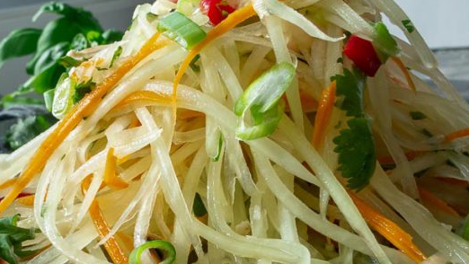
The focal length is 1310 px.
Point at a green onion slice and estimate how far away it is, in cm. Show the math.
Position in the image: (263, 101)
Edge pixels: (243, 139), (287, 62)
Size in the image = √((287 − 243)² + (139 − 62)²) = 89 px
Real size ≈ 2.1 cm
Distance = focal length × real size ÷ size in the image = 1310 × 2.1 ÷ 89 = 30.9 cm
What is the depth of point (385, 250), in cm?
30.5
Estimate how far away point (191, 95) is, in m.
0.320
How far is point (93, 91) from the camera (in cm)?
33.6
